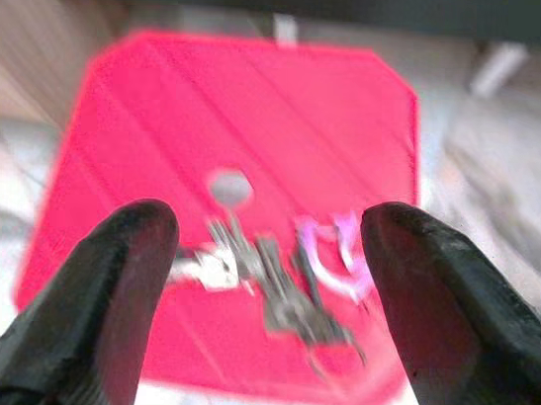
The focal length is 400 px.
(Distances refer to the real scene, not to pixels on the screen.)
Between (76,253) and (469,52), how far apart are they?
1.017 m

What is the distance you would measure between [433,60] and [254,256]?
81.5 centimetres

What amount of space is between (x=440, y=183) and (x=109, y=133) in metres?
0.682

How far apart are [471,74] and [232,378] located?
882 millimetres

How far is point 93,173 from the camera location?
0.278 m

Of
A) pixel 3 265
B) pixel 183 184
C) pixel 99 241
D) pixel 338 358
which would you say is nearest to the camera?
pixel 99 241

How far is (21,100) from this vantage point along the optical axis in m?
0.634

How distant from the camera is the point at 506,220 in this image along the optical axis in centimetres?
77.6

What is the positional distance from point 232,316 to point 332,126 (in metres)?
0.151

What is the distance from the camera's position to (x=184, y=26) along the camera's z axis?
90.3cm

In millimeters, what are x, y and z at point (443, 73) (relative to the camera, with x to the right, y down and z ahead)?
(375, -281, 883)

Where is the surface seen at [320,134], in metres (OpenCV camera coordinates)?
(0.036, -0.049, 0.291)

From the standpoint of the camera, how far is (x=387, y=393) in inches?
9.08

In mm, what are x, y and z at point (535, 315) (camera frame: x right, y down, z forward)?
(39, 17, 61)

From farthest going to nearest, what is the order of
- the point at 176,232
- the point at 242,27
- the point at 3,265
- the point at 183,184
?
the point at 242,27 > the point at 3,265 > the point at 183,184 > the point at 176,232

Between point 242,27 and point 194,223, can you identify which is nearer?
point 194,223

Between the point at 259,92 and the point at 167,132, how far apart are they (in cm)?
7.5

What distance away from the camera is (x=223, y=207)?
26.7 centimetres

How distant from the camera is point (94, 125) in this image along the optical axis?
29.1cm

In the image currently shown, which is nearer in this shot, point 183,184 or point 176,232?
point 176,232

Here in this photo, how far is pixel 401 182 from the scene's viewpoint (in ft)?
0.916

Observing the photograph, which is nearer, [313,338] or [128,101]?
[313,338]

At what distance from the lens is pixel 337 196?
273 millimetres
